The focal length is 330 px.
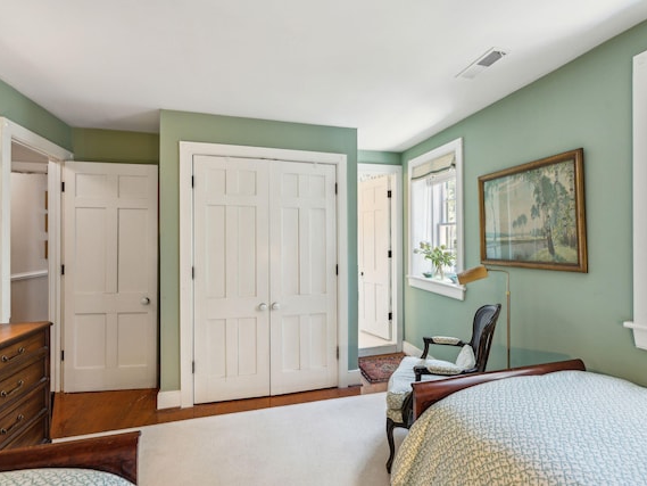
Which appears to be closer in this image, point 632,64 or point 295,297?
point 632,64

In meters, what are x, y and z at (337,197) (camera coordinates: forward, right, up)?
(3.23, 0.14, 0.44)

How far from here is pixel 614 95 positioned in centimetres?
178

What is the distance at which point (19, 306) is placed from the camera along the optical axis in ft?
12.7

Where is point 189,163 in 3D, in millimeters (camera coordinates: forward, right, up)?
(2891, -1134, 676)

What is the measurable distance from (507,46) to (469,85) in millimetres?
500

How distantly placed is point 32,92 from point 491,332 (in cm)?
366

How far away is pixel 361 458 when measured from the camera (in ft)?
6.83

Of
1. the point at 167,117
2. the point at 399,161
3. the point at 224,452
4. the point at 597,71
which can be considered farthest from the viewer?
the point at 399,161

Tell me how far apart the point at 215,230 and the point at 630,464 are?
2850 mm

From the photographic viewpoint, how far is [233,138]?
9.91 feet

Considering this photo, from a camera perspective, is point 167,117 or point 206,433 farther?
point 167,117

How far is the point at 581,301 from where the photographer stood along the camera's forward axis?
6.49 ft

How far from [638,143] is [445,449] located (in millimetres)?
1773

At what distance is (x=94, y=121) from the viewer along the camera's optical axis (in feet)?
10.3

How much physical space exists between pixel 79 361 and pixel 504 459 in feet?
11.6

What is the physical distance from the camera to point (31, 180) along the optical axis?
158 inches

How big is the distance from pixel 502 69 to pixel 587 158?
78cm

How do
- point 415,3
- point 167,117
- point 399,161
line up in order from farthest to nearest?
point 399,161 > point 167,117 > point 415,3

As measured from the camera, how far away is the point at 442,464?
1337 millimetres

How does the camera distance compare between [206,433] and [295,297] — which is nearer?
[206,433]

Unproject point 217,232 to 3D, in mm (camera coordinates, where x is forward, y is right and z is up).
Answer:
(2967, -920, 89)

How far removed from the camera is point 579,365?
1.85m
